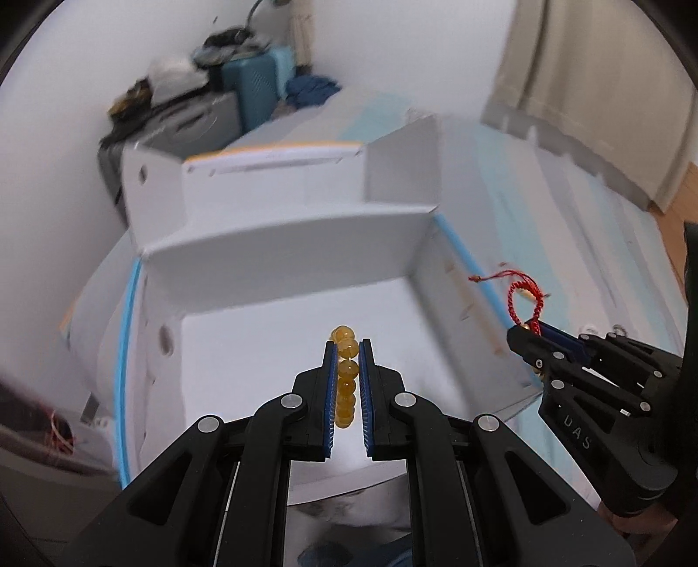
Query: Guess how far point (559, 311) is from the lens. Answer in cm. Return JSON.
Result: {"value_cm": 37}
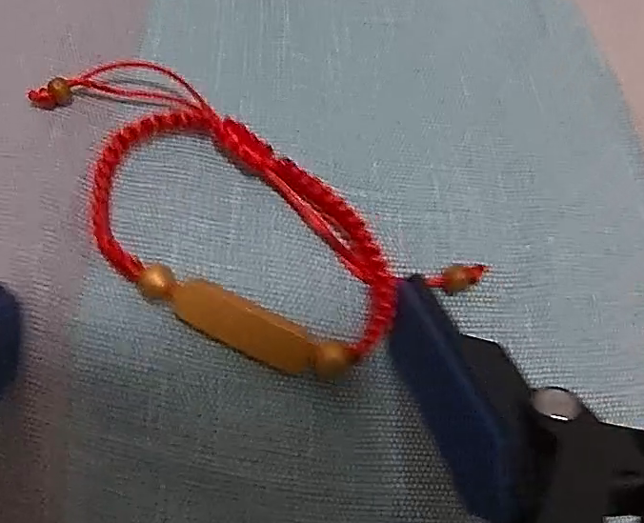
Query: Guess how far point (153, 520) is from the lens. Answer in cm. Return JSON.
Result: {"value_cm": 10}
